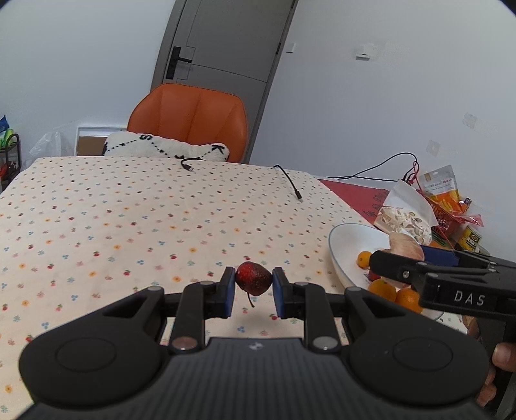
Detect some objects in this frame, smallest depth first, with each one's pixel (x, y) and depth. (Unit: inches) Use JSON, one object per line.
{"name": "orange fruit", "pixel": [408, 298], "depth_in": 9.2}
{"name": "orange fruit", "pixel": [379, 287], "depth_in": 9.8}
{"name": "orange fruit", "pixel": [363, 258], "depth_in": 12.6}
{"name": "white bowl", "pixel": [346, 241], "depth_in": 13.6}
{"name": "red basket", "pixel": [448, 224], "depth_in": 23.5}
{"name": "orange snack bag", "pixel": [440, 184], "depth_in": 26.5}
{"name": "black and white cushion", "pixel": [125, 144], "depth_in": 28.9}
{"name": "orange leather chair", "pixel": [192, 115], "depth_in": 35.0}
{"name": "gray door", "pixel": [233, 47], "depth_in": 55.5}

